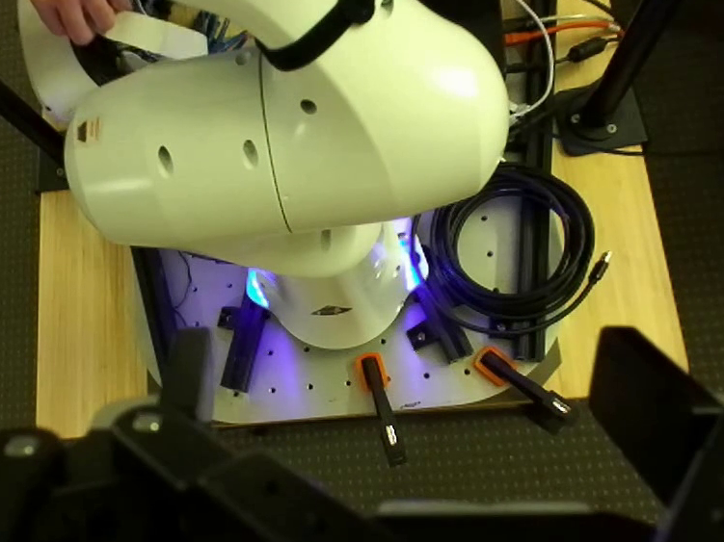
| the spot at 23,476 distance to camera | 9 cm |
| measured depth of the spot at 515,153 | 79 cm |
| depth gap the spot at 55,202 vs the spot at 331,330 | 14 cm |
